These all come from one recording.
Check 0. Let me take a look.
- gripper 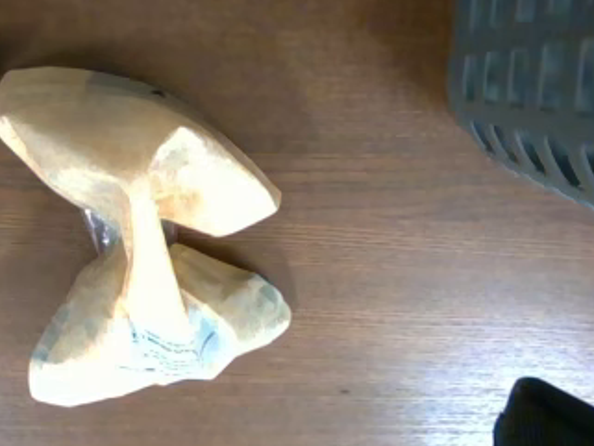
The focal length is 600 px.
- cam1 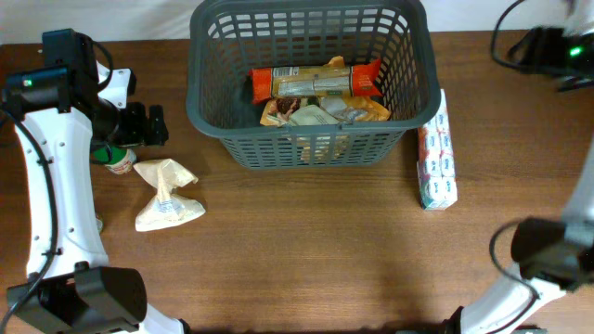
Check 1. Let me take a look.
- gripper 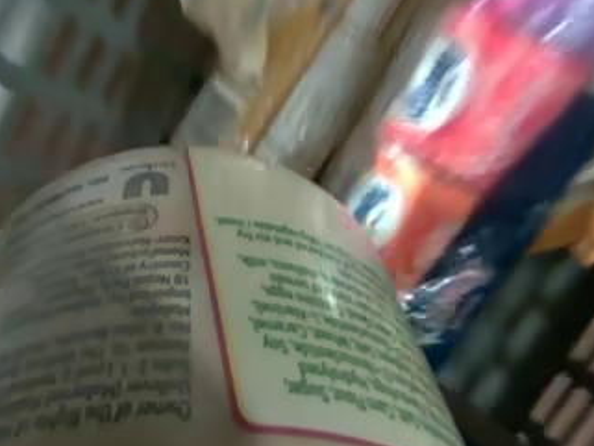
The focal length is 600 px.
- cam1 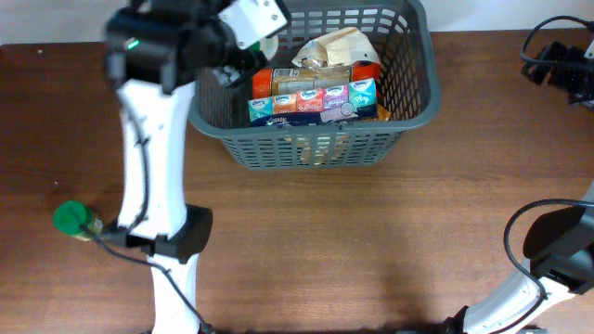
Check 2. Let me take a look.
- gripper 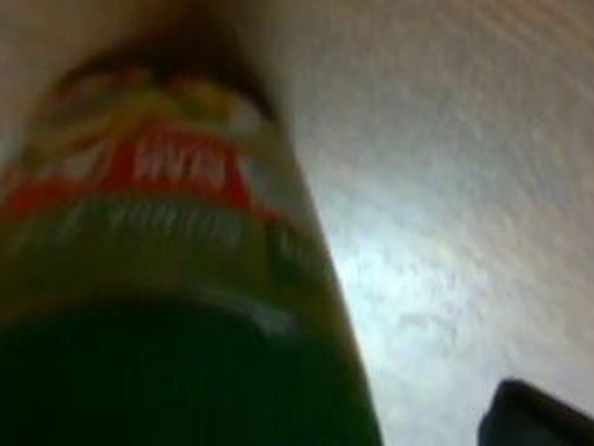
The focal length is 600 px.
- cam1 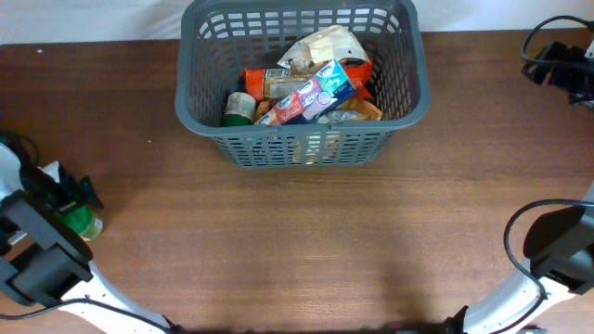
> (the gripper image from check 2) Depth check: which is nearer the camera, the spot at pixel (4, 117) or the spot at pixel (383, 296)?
The spot at pixel (4, 117).
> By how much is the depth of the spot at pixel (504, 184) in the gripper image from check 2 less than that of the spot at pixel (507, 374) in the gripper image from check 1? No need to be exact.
21 cm.
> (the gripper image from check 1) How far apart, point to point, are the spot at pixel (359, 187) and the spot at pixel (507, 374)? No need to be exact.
17 cm.
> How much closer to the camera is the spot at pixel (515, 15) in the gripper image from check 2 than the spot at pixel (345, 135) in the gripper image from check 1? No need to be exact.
16 cm.
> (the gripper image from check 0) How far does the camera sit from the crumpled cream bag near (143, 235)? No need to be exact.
25 cm.
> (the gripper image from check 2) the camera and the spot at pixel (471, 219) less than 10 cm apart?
No.
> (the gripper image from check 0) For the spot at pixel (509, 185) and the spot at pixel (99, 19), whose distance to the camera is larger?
The spot at pixel (509, 185).
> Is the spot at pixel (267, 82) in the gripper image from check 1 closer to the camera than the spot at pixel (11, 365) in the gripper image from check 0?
Yes.
